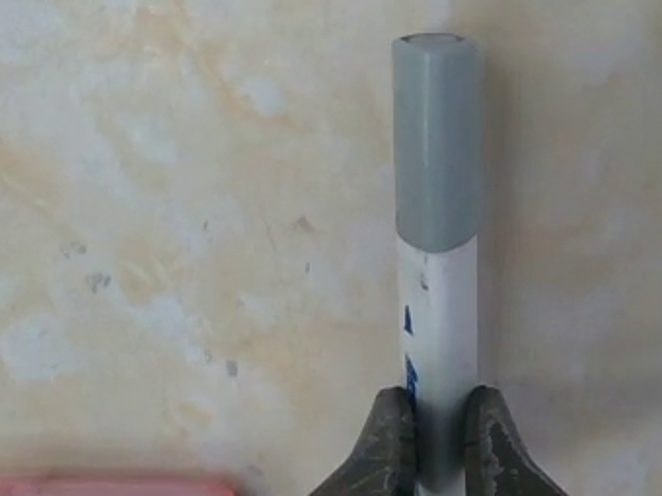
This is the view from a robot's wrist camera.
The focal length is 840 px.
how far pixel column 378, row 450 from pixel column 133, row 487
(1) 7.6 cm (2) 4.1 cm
1
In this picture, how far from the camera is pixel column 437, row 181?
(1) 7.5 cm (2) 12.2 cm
2
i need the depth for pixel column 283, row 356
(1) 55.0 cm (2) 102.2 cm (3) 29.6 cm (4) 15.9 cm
4
